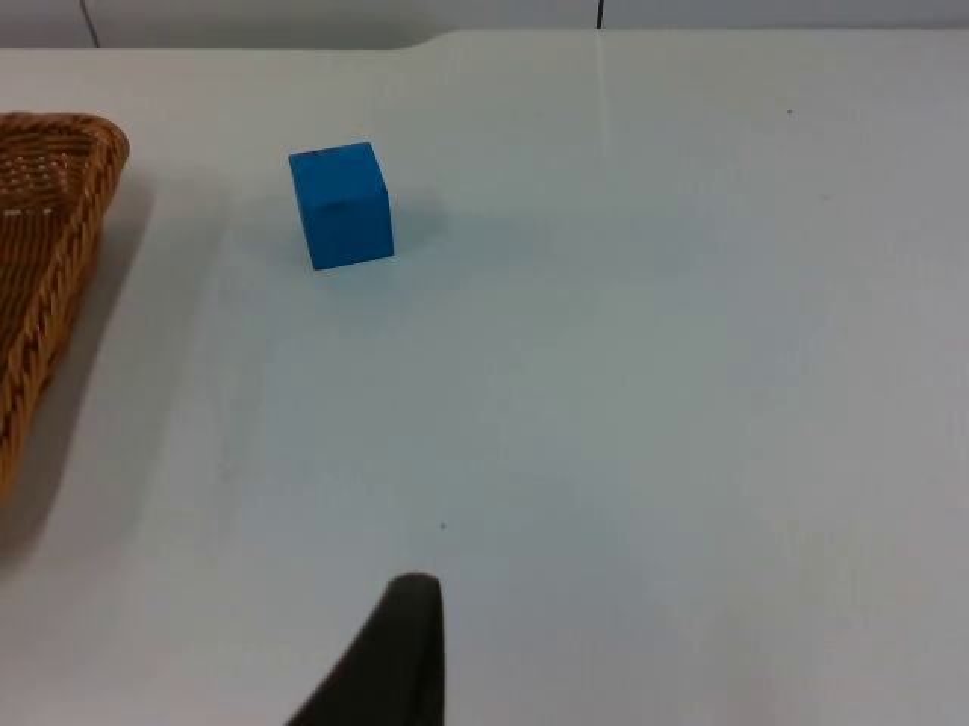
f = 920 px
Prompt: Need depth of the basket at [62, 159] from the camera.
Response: about 55.3 centimeters

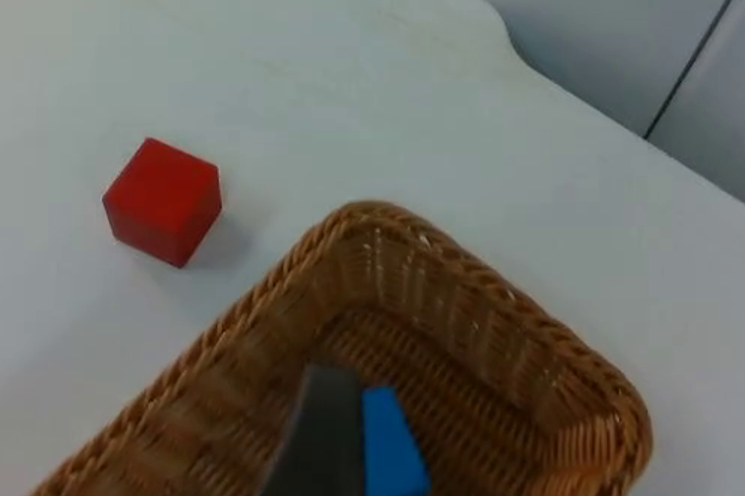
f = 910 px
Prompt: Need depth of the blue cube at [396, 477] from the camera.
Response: about 41.3 centimeters

